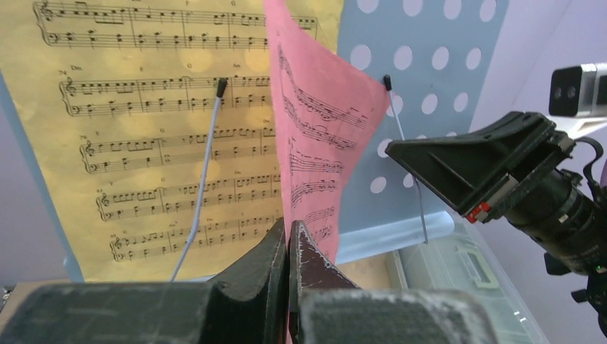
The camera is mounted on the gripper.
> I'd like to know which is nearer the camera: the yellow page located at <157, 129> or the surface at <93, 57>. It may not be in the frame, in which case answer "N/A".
The surface at <93, 57>.
